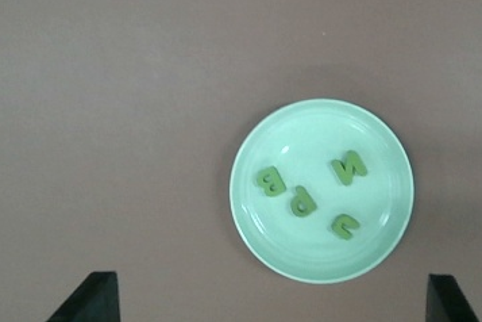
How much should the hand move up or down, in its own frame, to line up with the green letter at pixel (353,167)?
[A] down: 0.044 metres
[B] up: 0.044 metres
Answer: A
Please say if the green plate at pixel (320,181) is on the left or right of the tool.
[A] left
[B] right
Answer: B
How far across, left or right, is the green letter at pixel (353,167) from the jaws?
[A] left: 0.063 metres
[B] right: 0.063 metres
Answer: B
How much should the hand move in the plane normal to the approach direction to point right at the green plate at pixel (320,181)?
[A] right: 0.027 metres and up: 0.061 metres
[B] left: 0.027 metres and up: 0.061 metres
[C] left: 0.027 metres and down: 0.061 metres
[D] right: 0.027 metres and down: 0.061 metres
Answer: D
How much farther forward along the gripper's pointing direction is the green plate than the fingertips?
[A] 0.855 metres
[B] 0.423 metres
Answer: B
